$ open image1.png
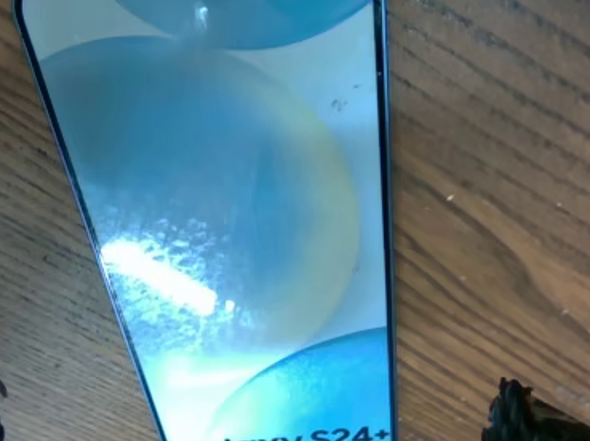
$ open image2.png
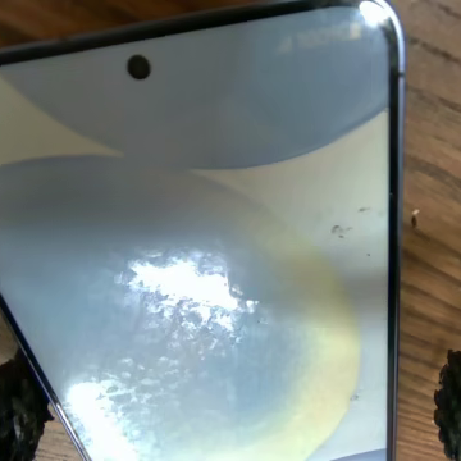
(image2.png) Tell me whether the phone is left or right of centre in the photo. left
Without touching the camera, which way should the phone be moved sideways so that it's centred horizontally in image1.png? right
